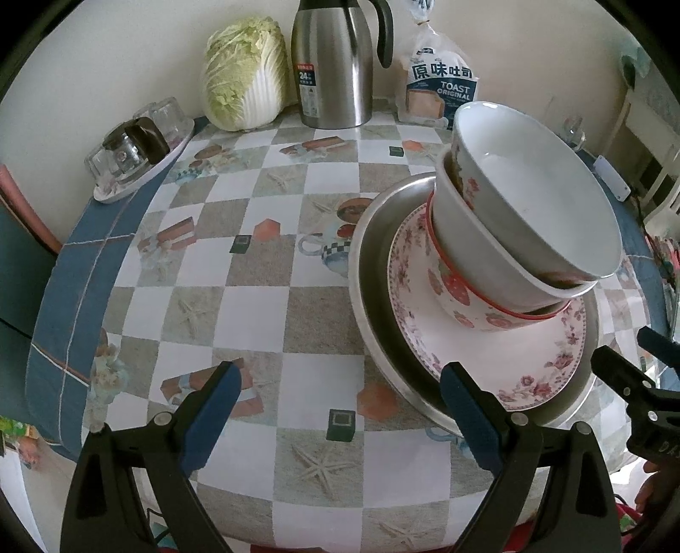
Operator: Please tell me whether point [525, 357] or point [445, 271] is farther from the camera. Answer in a sentence.
Robot: Point [525, 357] lies farther out.
Operator: Say the depth of point [129, 339]. Answer in a sentence.
Robot: The camera is 21.5cm from point [129, 339].
Operator: Which is more close to camera, point [127, 353] or point [164, 258]? Answer in a sentence.
Robot: The closer one is point [127, 353].
Operator: Find out if point [277, 212] is farther than 12cm from the camera
Robot: yes
